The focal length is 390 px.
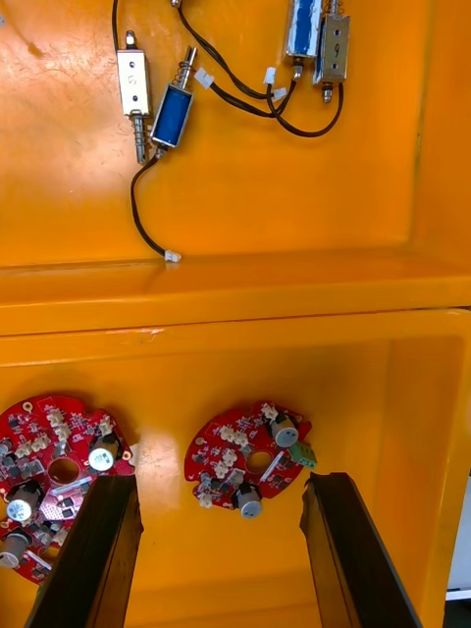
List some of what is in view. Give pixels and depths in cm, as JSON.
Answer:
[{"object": "loose board", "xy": [251, 456], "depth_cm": 27.3}]

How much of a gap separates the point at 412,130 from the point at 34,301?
22.8 centimetres

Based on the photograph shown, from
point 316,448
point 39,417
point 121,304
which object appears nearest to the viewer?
point 121,304

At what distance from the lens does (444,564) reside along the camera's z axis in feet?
0.798

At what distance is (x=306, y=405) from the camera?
27.2 centimetres

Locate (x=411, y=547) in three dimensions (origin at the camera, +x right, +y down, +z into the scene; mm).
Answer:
(126, 165, 258)

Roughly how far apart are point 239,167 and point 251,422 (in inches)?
6.42

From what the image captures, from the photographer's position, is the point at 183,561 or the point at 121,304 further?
the point at 183,561

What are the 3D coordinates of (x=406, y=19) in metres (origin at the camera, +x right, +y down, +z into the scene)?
(0.099, -0.157, 0.209)

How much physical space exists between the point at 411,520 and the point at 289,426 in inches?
4.23

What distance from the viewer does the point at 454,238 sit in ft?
0.680

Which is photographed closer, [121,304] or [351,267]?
[121,304]

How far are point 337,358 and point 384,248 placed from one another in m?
0.079

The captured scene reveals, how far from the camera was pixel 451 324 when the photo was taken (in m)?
0.192

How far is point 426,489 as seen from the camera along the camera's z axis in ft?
0.778

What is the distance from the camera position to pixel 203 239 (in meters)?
0.232

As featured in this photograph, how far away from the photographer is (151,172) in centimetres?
21.9

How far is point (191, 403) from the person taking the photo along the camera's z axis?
0.261 m
